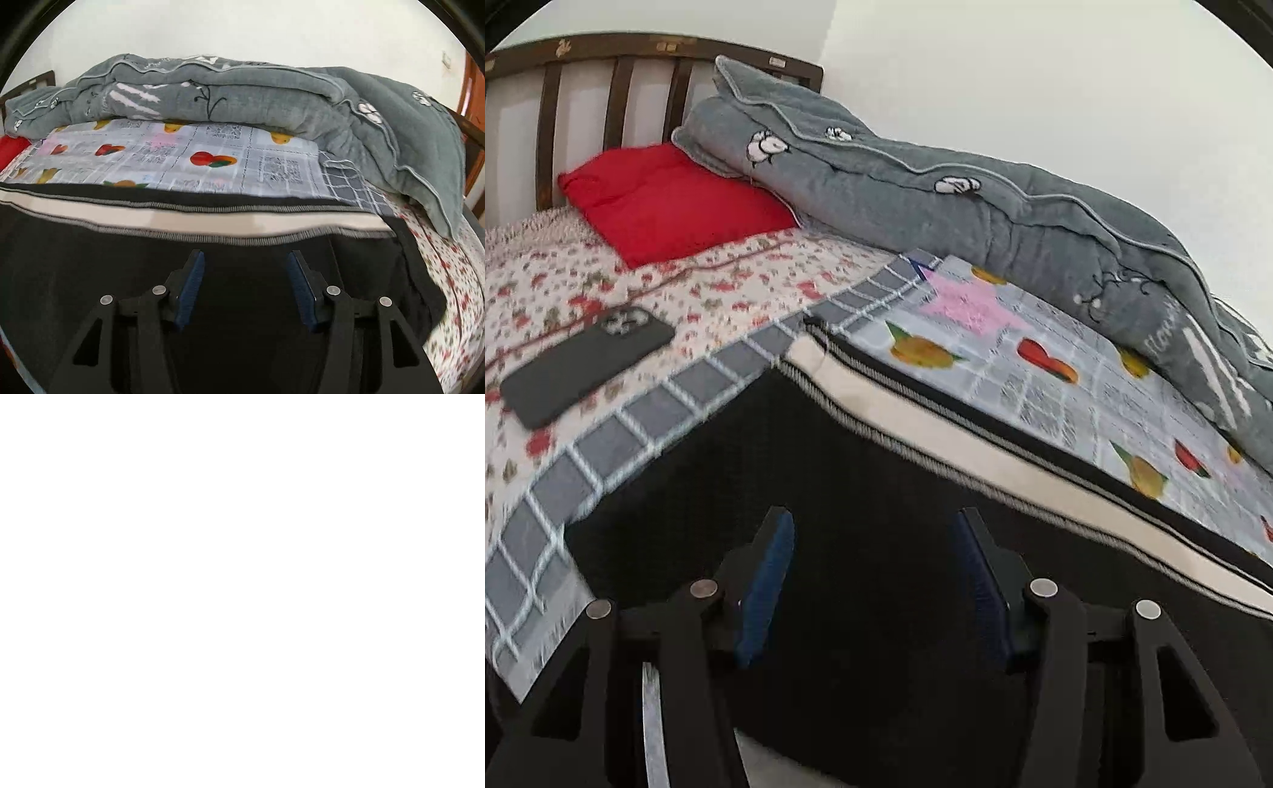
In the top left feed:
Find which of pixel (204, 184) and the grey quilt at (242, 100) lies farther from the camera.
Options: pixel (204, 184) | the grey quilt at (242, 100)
the grey quilt at (242, 100)

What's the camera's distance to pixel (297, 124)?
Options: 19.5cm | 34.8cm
34.8cm

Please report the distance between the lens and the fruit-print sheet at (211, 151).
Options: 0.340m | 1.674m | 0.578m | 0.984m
0.340m

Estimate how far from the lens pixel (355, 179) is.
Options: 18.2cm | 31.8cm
31.8cm

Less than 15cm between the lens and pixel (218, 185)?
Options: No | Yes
No

